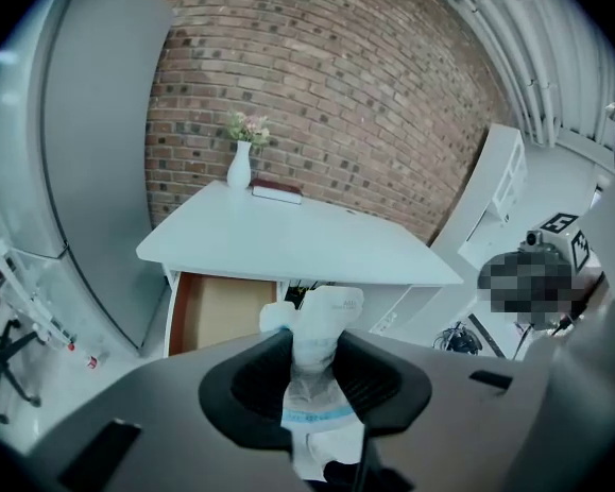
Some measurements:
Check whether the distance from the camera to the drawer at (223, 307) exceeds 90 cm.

no

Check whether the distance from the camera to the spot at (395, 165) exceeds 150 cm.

no

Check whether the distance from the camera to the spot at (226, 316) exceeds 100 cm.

no

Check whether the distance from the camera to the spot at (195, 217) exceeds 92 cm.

no

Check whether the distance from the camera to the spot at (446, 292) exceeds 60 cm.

yes

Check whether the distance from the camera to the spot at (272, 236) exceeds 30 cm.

yes

